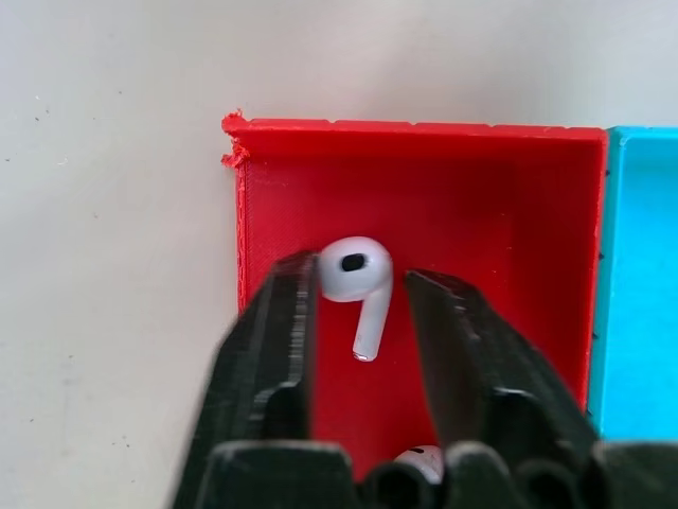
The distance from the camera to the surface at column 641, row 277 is 4.6 in.
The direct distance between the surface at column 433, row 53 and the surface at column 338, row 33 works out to 1.1 in.
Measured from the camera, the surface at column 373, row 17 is 4.4 in away.
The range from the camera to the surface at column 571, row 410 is 2.5 in.
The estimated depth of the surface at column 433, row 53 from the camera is 4.5 in.
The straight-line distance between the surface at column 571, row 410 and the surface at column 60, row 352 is 5.1 in.
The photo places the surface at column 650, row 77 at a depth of 4.8 in.
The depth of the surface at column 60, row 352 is 4.8 in.
